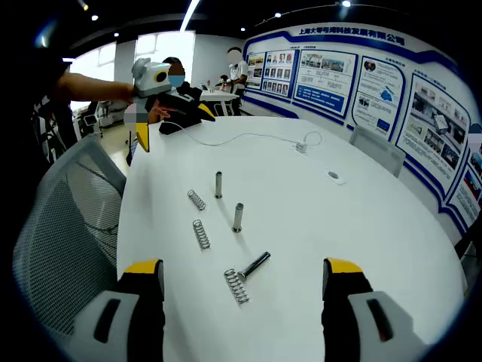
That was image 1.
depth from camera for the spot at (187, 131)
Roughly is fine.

about 0.6 meters

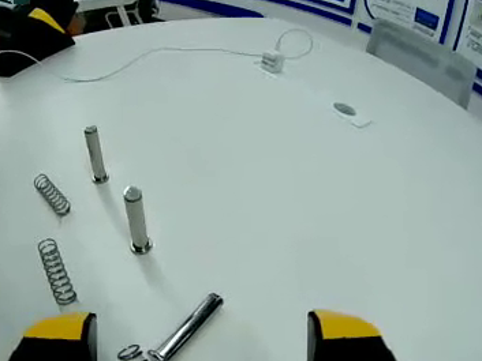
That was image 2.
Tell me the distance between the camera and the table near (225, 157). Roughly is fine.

about 0.3 meters

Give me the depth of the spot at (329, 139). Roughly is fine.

about 0.4 meters

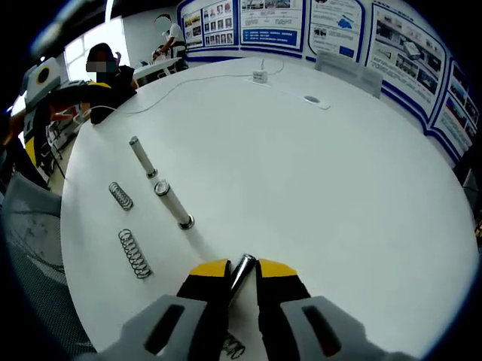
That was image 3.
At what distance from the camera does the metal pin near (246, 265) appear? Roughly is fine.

about 0.1 meters

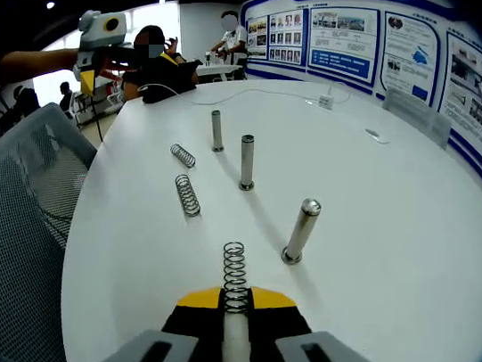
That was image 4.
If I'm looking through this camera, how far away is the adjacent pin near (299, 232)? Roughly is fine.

about 0.1 meters

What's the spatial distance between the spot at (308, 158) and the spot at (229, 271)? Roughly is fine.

about 0.2 meters

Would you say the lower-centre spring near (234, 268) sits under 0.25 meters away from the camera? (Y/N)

Y

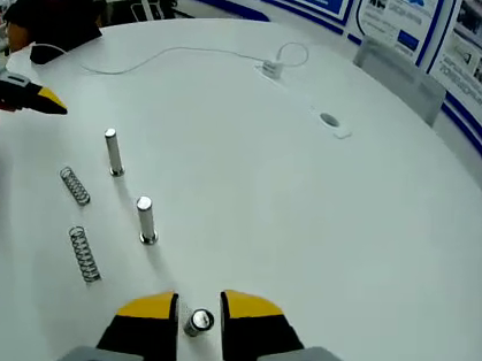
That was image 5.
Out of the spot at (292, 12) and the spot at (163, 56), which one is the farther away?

the spot at (292, 12)

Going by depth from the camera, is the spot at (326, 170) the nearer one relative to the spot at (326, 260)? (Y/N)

N

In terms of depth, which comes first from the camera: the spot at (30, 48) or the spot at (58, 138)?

the spot at (58, 138)

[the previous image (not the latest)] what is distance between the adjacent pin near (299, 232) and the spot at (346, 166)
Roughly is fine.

about 0.2 meters

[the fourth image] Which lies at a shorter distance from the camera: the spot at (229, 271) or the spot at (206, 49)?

the spot at (229, 271)

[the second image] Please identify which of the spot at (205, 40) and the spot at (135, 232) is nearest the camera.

the spot at (135, 232)

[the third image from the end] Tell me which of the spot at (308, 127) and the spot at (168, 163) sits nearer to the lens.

the spot at (168, 163)

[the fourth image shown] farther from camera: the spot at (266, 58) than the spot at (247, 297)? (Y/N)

Y

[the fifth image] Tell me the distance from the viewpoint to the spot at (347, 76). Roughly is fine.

about 0.7 meters

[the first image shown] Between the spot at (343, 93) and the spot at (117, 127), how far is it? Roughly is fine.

about 5.0 meters

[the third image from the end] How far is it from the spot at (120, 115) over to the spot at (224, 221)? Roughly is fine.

about 0.5 meters

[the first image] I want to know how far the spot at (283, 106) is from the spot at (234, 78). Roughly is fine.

about 1.2 meters

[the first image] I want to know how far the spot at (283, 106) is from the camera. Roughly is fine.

about 2.9 meters

